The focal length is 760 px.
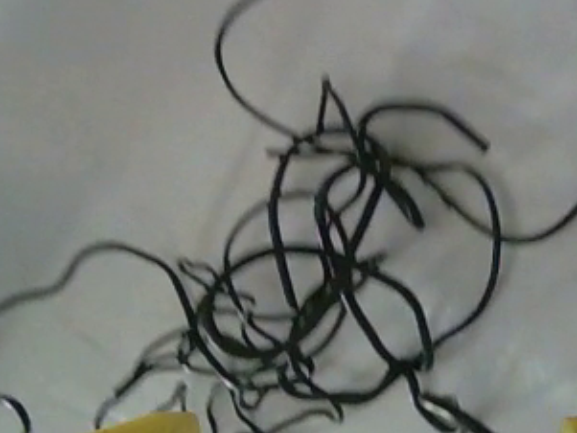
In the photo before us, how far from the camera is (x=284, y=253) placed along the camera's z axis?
0.745ft

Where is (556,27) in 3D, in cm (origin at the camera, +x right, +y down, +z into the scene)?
(6.0, -4.3, 16.3)

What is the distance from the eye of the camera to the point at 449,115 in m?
0.184

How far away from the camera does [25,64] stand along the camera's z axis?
30.6cm

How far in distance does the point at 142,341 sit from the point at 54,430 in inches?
3.18

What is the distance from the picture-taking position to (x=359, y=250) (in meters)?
0.209

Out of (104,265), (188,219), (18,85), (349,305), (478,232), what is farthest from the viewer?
(18,85)

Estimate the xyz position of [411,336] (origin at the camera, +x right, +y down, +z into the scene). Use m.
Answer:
(0.033, 0.032, 0.203)

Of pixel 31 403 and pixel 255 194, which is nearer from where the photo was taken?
pixel 255 194

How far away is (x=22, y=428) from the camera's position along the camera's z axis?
35.1 centimetres

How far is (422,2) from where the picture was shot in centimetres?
18.4

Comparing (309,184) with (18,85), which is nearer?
(309,184)

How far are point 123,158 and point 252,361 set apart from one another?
0.087 meters

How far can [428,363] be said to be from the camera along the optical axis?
0.645 ft

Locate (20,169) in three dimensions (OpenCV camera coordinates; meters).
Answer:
(-0.109, -0.020, 0.321)

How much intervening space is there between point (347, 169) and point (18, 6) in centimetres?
17.1

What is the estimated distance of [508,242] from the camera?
179mm

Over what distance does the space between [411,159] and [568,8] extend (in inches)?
2.17

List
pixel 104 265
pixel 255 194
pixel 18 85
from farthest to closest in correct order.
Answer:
pixel 18 85 > pixel 104 265 > pixel 255 194

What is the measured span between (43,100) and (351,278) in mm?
158

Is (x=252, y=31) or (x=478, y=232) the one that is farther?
(x=252, y=31)

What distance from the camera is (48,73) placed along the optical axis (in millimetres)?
297

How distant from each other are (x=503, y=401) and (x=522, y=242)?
0.042m
